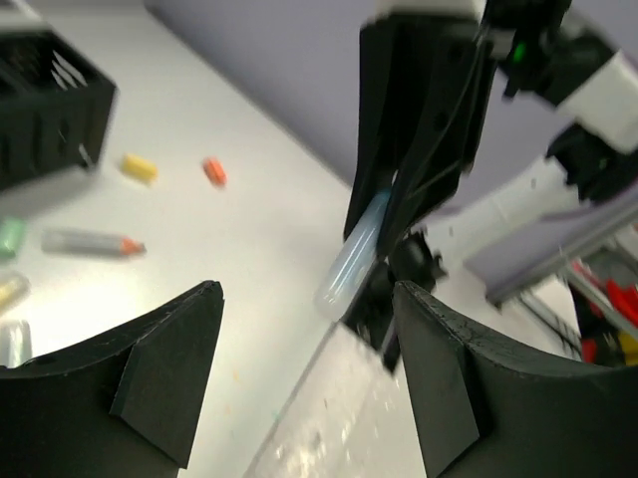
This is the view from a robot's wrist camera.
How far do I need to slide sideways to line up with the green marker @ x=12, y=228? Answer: It comes to 30.6 cm left.
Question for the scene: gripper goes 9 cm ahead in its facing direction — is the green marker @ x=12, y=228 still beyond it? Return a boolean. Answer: true
